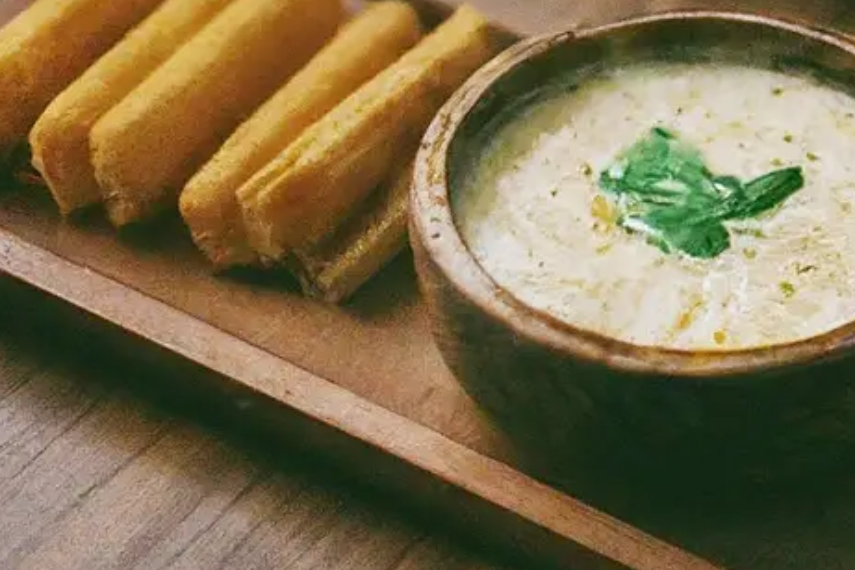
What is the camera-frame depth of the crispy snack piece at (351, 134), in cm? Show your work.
Opposite edges: (250, 244), (493, 28)
Physical size across the view ≈ 5.6 cm
Size in the image = √((493 - 250)² + (244 - 28)²) = 325 px
Focal length ≈ 4970 px
Depth = focal length × physical size / size in the image = 4970 × 5.6 / 325 = 85.6 cm
